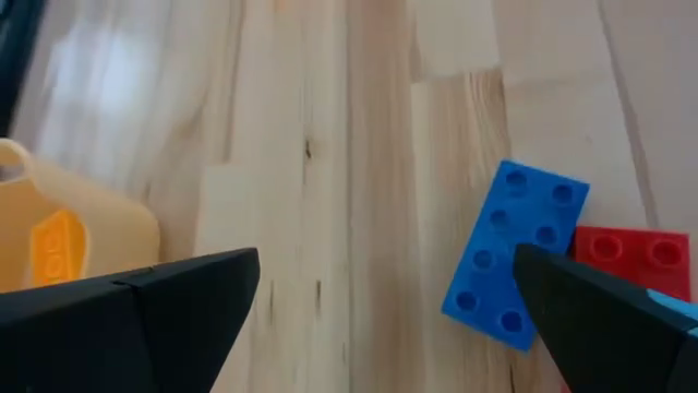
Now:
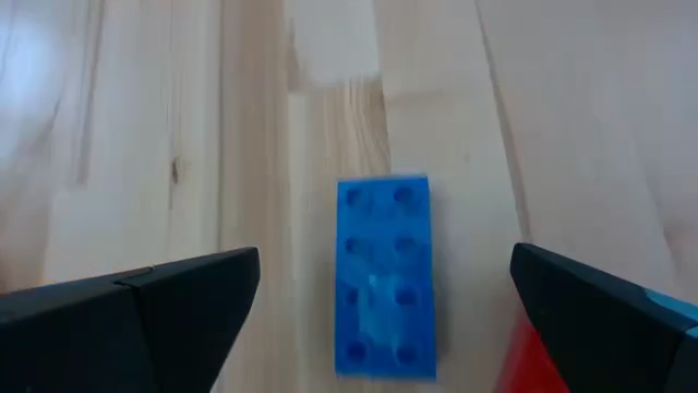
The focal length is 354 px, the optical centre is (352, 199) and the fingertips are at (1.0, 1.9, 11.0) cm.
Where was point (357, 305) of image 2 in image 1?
[480, 266]
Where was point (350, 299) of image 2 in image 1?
[476, 259]
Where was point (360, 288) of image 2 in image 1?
[491, 252]
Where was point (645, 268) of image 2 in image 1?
out of view
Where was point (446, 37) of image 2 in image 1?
[565, 31]
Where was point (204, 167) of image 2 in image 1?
[334, 148]
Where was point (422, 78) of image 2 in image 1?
[541, 68]
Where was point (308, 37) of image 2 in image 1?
[429, 34]
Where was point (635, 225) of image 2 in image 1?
out of view
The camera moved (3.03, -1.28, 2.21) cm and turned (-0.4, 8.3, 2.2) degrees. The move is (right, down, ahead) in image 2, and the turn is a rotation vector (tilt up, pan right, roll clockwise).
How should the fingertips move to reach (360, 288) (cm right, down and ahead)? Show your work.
Same point in image 1: (491, 252)
Lens distortion: small
With the camera's turn undone = (491, 252) rotated by (0.4, -8.3, -2.2) degrees = (436, 243)
Shift in x = 436 - 360 = 76 px
Pixels from centre = 436 - 352 = 84 px
Depth = (focal length * move right - pixels from centre * move ahead) / shift = (354 * 3.03 - 84 * 2.21) / 76 = (1072.62 - 185.64) / 76 = 886.98 / 76 = 11.7 cm
Right of the camera = (x - centre x) * depth / focal length = (360 - 352) * 11.7 / 354 = 0.3 cm
Down from the camera = (y - centre y) * depth / focal length = (288 - 199) * 11.7 / 354 = 2.9 cm
From the fingertips = (right, down, depth) - fingertips = (0.3, 2.9, 11.7) - (1.0, 1.9, 11.0) = (-0.7, 1.0, 0.7) cm
Between the fingers? maybe
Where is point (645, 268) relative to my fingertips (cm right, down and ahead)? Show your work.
Same point in image 1: out of view, so can't triangulate
Estimated depth ≈ 11.3 cm
Right of the camera = (x - centre x) * depth / focal length = (645 - 352) * 11.3 / 354 = 9.4 cm
Down from the camera = (y - centre y) * depth / focal length = (268 - 199) * 11.3 / 354 = 2.2 cm
From the fingertips = (right, down, depth) - fingertips = (9.4, 2.2, 11.3) - (1.0, 1.9, 11.0) = (8.4, 0.3, 0.3) cm
Between the fingers? no
